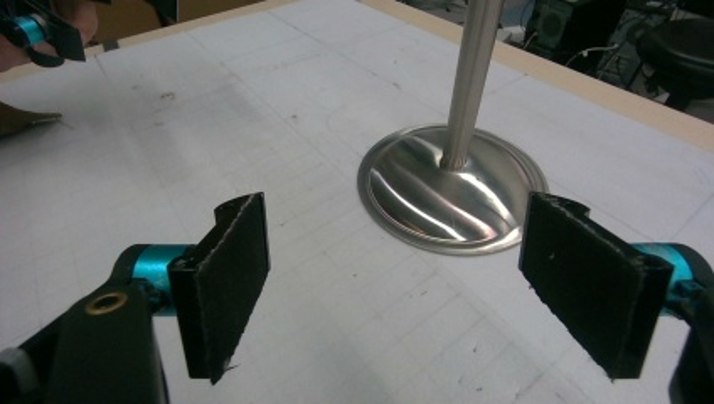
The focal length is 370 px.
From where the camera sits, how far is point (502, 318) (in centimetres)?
21.1

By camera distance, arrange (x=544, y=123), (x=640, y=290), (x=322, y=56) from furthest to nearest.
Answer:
(x=322, y=56) → (x=544, y=123) → (x=640, y=290)

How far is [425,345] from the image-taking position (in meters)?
0.202

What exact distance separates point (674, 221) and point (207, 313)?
0.311 m

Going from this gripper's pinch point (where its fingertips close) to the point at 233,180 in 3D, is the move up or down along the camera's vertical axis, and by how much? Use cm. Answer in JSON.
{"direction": "up", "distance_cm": 2.4}

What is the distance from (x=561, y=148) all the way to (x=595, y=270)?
276mm

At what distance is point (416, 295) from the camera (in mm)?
224

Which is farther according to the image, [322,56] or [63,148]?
[322,56]

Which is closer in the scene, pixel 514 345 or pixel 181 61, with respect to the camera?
pixel 514 345

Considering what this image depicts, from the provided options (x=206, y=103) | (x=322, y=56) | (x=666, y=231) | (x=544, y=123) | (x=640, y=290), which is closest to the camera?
(x=640, y=290)

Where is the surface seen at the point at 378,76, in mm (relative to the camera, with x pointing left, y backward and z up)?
(-25, -416, 142)

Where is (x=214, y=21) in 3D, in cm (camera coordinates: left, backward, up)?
(22.6, -58.1, 28.8)

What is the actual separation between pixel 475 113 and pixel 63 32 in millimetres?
262

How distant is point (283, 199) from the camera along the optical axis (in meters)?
0.287

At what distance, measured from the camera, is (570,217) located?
84 millimetres

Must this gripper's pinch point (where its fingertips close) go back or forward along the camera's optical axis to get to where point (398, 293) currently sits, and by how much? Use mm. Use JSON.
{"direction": "forward", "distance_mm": 113}

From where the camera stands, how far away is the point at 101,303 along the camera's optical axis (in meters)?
0.061

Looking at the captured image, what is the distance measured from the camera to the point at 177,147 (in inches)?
13.40

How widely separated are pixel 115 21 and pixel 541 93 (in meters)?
1.876

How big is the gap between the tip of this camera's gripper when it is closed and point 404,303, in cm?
12.3

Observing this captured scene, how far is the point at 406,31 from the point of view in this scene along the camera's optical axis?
502 mm

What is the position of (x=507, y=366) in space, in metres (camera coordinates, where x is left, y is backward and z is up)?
(-0.080, -0.193, -0.087)

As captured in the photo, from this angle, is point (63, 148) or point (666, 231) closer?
point (666, 231)

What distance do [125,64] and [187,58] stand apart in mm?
78

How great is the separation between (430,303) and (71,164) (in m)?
0.336

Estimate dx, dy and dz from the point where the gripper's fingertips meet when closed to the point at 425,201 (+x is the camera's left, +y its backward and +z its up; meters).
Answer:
(-0.042, -0.158, 0.007)

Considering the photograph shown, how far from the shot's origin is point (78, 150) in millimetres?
344
